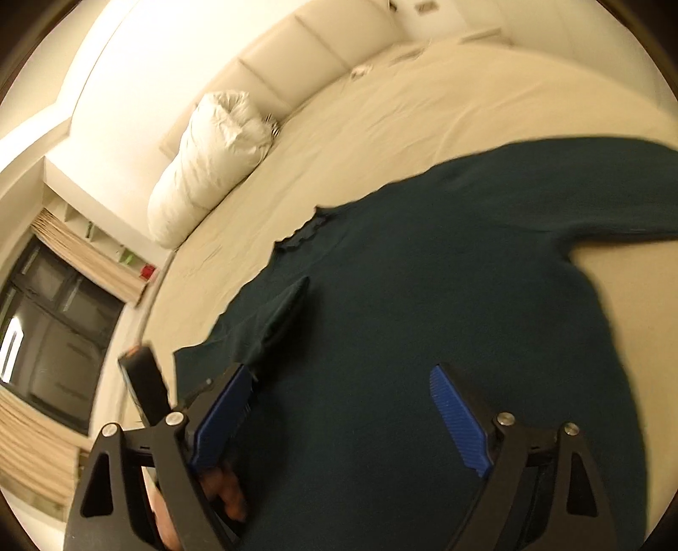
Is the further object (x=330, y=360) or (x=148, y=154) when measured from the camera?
(x=148, y=154)

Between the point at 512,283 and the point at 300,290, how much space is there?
7.90 inches

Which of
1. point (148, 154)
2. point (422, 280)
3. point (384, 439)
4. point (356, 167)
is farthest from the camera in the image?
point (148, 154)

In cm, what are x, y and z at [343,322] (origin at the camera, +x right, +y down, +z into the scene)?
(0.3, 2.5, 23.2)

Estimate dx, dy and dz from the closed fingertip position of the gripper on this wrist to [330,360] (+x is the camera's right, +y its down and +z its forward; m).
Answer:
(-0.010, 0.020, 0.091)

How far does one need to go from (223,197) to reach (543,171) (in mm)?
1190

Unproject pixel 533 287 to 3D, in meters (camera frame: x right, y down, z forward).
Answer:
(0.132, -0.005, 0.143)

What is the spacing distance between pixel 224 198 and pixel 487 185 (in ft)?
3.736

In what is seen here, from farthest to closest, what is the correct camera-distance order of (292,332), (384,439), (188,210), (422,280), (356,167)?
(188,210), (356,167), (292,332), (422,280), (384,439)

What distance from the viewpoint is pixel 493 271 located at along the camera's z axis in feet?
0.554

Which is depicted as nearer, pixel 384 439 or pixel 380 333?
pixel 384 439

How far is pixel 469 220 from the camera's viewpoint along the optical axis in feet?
0.653

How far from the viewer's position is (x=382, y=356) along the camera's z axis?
0.192 metres

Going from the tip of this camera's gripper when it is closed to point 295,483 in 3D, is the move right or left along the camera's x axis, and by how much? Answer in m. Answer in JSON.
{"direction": "left", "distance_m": 0.038}

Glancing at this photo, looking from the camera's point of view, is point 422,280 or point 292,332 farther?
point 292,332

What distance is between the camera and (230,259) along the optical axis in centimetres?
58.0

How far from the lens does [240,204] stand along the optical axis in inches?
31.04

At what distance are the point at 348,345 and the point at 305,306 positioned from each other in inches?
3.11

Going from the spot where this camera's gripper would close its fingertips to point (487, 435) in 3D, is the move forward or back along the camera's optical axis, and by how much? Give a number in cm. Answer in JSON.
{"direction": "back", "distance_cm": 6.9}

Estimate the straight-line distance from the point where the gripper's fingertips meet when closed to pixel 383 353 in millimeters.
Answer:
71

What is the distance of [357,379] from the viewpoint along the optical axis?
19.4 cm

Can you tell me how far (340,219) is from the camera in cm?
33.1

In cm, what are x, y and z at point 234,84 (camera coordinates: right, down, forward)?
(-65.2, -128.7, 111.3)

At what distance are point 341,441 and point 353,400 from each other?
1.32 inches

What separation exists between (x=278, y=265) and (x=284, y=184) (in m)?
0.338

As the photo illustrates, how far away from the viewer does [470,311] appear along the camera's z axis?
16.6 cm

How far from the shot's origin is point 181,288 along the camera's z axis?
2.633ft
